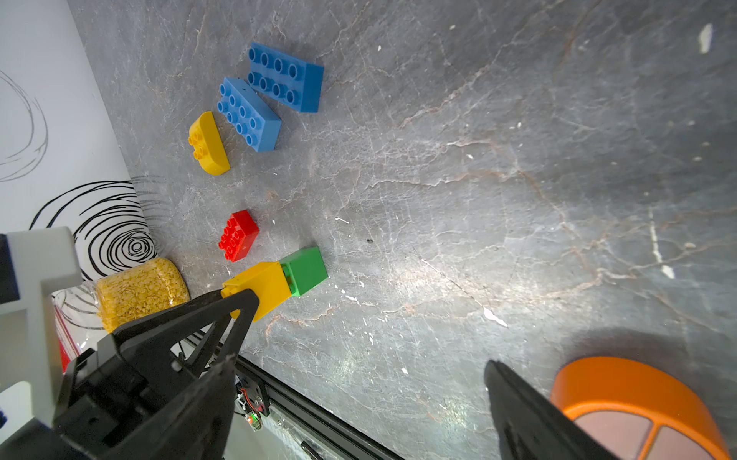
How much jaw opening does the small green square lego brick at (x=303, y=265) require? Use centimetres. 4 centimetres.
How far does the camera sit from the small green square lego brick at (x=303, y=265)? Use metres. 0.24 metres.
